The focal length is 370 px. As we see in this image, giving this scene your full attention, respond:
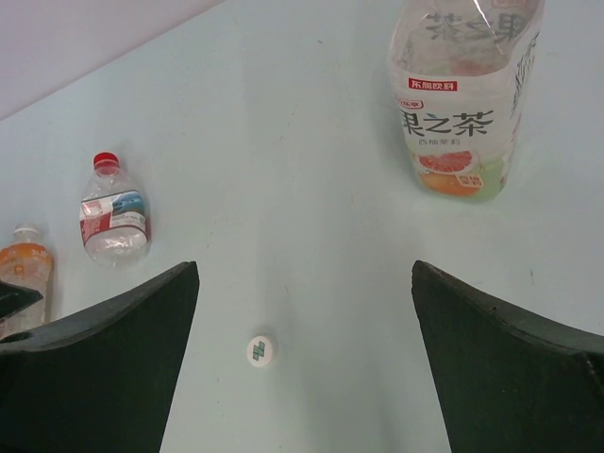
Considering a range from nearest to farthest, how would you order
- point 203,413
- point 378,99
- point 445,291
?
point 445,291, point 203,413, point 378,99

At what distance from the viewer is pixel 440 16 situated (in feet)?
0.614

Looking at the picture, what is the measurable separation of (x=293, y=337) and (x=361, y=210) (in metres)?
0.142

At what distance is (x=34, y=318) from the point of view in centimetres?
46.5

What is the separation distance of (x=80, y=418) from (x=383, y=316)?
28.5 cm

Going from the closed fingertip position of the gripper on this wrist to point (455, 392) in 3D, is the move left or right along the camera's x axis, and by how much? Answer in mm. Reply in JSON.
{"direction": "right", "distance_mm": 44}

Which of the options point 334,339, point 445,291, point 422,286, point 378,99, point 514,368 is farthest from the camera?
point 378,99

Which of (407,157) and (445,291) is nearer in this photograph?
(445,291)

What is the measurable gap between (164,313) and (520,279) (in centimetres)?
28.7

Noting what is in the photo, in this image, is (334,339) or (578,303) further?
(334,339)

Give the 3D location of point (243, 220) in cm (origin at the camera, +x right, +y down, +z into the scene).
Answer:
(-7.2, -1.0, 42.7)

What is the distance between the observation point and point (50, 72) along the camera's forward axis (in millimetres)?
677

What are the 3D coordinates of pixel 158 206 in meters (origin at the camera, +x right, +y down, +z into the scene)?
(-0.197, -0.030, 0.489)

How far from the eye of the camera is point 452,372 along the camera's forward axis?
0.108 m

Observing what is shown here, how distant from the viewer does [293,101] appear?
45.6 centimetres

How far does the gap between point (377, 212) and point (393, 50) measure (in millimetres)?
184

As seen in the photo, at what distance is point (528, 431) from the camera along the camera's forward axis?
74 millimetres

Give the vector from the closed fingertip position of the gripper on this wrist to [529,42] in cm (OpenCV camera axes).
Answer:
(12.1, -11.6, 4.6)

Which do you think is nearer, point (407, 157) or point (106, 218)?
point (407, 157)

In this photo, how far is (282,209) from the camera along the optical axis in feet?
1.346

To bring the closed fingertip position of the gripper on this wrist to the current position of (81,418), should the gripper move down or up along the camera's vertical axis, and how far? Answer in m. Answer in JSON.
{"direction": "down", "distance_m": 0.022}

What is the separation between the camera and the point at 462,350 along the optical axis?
0.332ft

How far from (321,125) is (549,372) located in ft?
1.285

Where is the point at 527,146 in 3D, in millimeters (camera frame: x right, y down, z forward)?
(200, -74, 331)

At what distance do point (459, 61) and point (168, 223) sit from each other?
388mm

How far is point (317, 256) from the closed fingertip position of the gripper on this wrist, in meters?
0.227

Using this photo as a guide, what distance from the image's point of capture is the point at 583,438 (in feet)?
0.202
